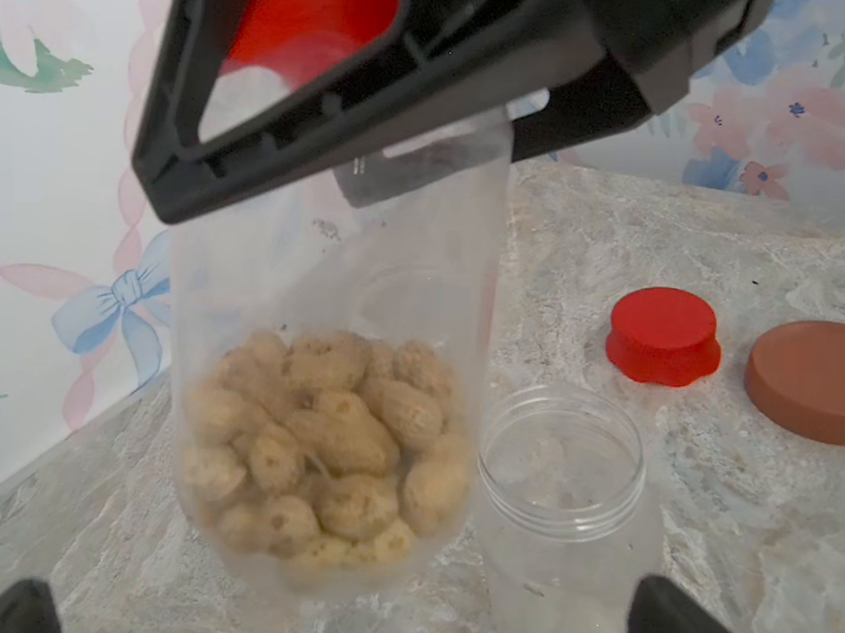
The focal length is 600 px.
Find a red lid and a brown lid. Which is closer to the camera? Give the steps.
Red lid: pixel (662, 346), depth ~ 38.9 cm
Brown lid: pixel (834, 382), depth ~ 34.5 cm
Depths: 34.5 < 38.9
Closer to the camera: brown lid
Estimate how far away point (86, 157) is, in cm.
51.1
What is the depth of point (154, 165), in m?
0.115
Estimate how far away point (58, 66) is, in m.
0.481
